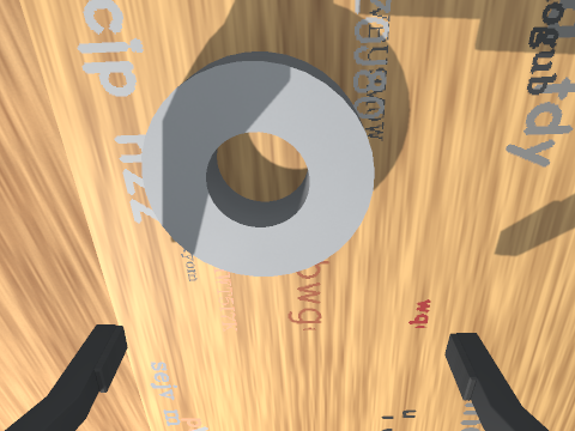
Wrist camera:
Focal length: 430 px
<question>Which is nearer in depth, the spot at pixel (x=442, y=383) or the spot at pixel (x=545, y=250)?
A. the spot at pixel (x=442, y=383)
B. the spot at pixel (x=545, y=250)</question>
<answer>B. the spot at pixel (x=545, y=250)</answer>
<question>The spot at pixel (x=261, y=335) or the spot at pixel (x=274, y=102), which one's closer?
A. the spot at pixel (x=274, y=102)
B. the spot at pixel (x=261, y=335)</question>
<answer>A. the spot at pixel (x=274, y=102)</answer>
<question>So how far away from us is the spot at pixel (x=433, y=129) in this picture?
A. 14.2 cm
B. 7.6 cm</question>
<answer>A. 14.2 cm</answer>
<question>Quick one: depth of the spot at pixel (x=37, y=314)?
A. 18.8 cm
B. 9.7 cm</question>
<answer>A. 18.8 cm</answer>
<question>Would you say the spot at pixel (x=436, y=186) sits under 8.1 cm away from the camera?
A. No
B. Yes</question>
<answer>A. No</answer>
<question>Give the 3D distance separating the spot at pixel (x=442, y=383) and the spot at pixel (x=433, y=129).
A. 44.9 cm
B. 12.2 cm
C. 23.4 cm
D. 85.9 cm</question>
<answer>B. 12.2 cm</answer>
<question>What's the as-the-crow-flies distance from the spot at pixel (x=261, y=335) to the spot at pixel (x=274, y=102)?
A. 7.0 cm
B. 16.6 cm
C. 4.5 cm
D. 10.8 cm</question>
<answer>D. 10.8 cm</answer>
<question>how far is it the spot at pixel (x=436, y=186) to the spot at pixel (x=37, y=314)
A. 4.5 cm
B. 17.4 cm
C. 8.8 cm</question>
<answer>B. 17.4 cm</answer>
